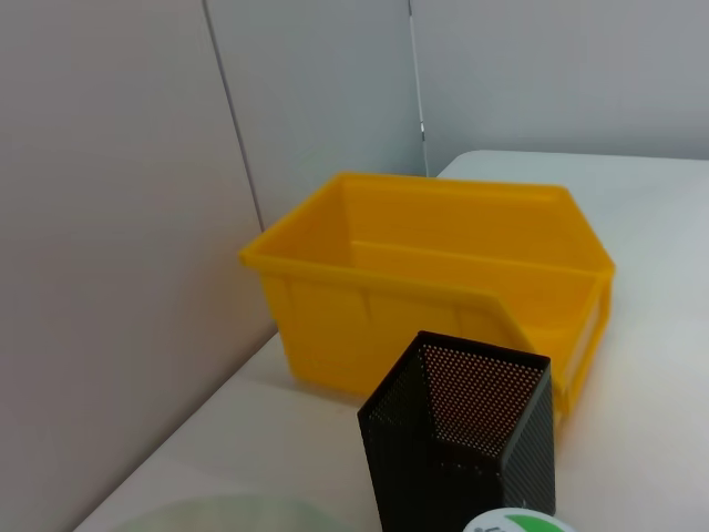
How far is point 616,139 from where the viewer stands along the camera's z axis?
807mm

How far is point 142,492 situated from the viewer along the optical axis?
0.448 meters

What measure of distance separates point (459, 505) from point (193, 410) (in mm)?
269

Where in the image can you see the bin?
(432, 277)

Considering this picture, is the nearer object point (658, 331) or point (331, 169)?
point (658, 331)

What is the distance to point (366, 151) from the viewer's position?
74.6cm

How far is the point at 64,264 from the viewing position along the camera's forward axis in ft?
1.318

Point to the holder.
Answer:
[465, 443]

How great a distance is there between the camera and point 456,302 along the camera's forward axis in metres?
0.385

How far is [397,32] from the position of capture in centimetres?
79.7

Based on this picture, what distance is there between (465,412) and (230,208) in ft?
0.833

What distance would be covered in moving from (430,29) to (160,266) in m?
0.516

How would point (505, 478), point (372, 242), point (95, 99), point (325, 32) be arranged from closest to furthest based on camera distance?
point (505, 478), point (95, 99), point (372, 242), point (325, 32)

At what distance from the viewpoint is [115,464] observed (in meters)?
0.457

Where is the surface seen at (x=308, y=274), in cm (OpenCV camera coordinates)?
(-2.4, 0.4, 43.3)

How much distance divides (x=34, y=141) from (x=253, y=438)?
23.9 cm

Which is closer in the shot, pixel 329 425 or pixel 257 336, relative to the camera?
pixel 329 425

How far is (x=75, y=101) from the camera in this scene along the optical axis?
0.393m

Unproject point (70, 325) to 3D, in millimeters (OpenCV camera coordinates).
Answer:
(-167, 34, 411)
